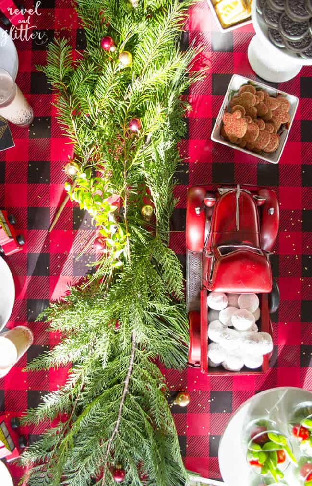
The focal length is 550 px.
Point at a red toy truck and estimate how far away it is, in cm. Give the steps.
Location: (229, 257)
Opposite edges: (211, 373), (238, 185)
Span in the image = sqrt((238 - 211)**2 + (373 - 185)**2) = 190 px
True span ~ 31.0 cm
Distance from the camera = focal length * true span / span in the image = 550 * 31.0 / 190 = 89.7 cm
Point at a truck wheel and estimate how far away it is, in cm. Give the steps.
Location: (274, 298)
Opposite edges: (272, 313), (274, 278)
Span in the image = sqrt((274 - 272)**2 + (313 - 278)**2) = 35 px
True span ~ 6.0 cm
Distance from the camera = focal length * true span / span in the image = 550 * 6.0 / 35 = 94.3 cm
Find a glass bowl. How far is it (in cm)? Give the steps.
Location: (270, 454)
Opposite edges: (261, 431), (280, 483)
Span in the image = sqrt((280 - 261)**2 + (483 - 431)**2) = 55 px
True span ~ 8.6 cm
Distance from the camera = focal length * true span / span in the image = 550 * 8.6 / 55 = 86.0 cm
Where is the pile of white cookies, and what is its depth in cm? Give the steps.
Location: (235, 332)
Opposite edges: (228, 294), (242, 367)
Span in the image = sqrt((242 - 228)**2 + (367 - 294)**2) = 74 px
True span ~ 11.9 cm
Distance from the camera = focal length * true span / span in the image = 550 * 11.9 / 74 = 88.4 cm
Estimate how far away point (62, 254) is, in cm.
103.5
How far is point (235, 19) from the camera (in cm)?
99.2
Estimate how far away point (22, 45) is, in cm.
103.5
